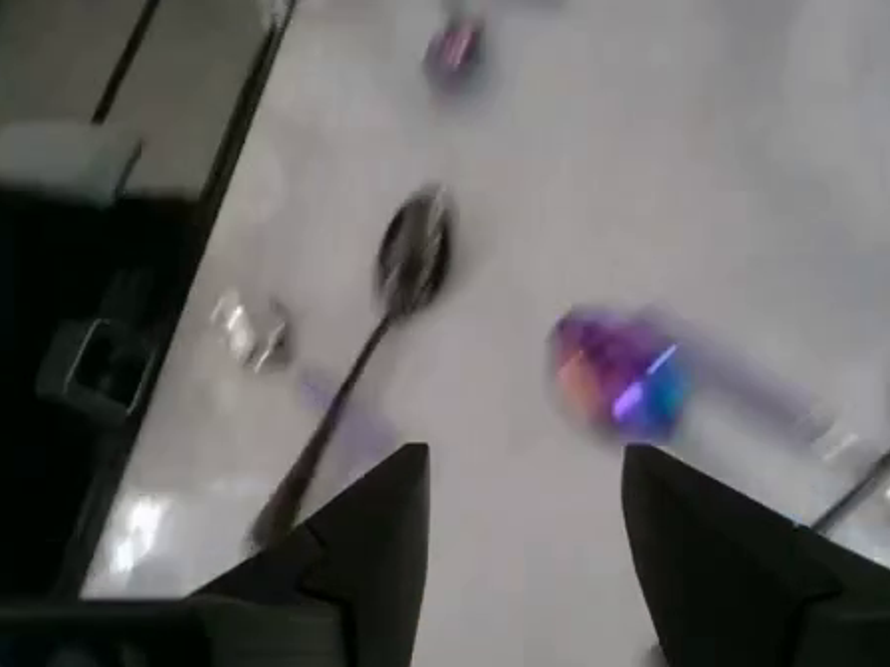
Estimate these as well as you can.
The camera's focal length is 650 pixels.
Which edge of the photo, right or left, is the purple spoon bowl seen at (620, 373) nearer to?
right
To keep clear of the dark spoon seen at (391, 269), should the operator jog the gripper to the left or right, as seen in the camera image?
right
